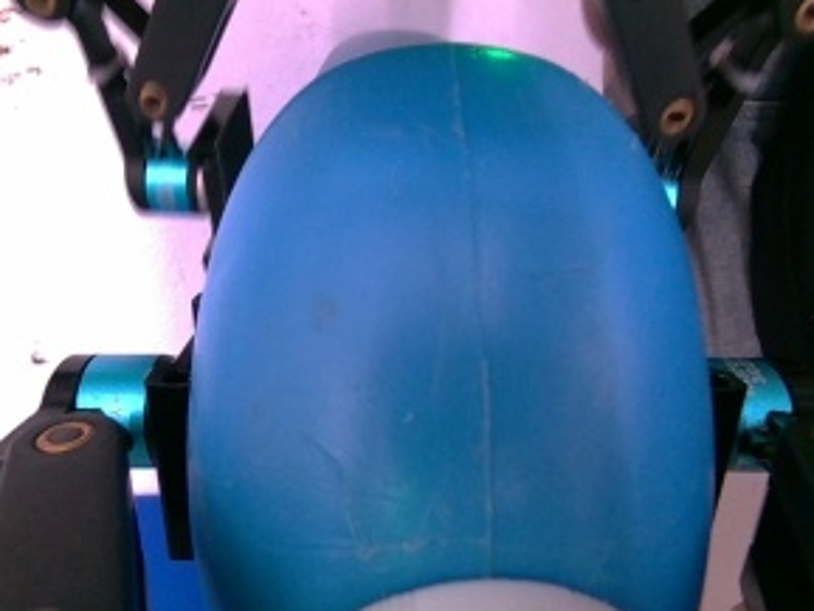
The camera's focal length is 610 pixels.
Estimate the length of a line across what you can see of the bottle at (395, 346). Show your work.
Actual size ≈ 6.1 cm
Endpoints: (195, 346), (702, 346)
Size in the image = 702 − 195 = 507 px
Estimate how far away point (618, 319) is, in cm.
6.8
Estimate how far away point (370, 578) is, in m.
0.062
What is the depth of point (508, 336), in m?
0.066
